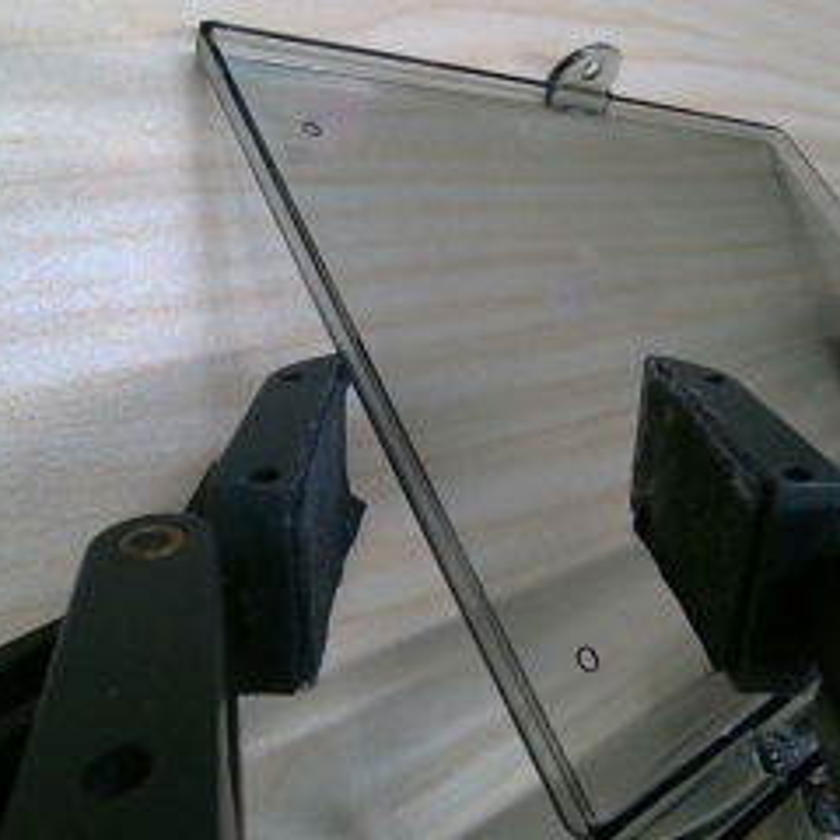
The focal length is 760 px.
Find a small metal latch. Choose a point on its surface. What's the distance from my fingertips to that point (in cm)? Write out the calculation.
Where the fingertips would meet: at (512, 433), depth ≈ 11.2 cm
Small metal latch: at (582, 78), depth ≈ 17.0 cm
Ahead = object depth - fingertip depth = 17.0 - 11.2 = 5.8 cm
Right of the fingertips ≈ 2.1 cm
Down from the fingertips ≈ -7.9 cm
Straight-line distance = √(ahead² + right² + down²) = √(5.8² + 2.1² + (-7.9)²) = 10.0 cm
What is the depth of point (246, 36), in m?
0.125
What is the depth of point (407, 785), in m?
0.112
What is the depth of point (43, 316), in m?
0.097
